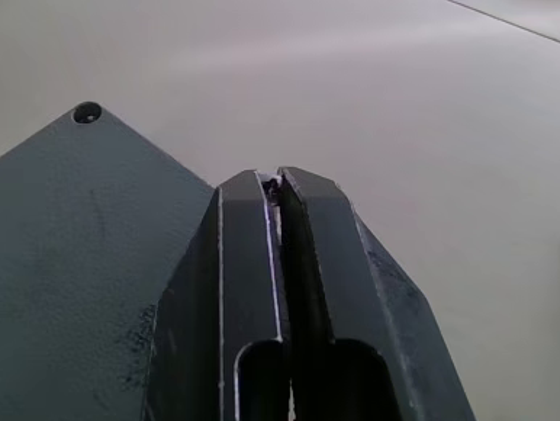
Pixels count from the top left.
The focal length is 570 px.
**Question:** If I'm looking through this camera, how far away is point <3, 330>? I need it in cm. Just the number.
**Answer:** 10.6

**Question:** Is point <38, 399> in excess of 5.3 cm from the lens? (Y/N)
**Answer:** Y.

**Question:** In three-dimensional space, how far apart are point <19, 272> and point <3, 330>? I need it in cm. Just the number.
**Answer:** 1.2

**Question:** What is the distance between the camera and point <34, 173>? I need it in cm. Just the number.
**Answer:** 12.8

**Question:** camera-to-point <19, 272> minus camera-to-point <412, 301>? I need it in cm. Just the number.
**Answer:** 4.3

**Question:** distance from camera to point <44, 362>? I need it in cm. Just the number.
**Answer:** 10.3

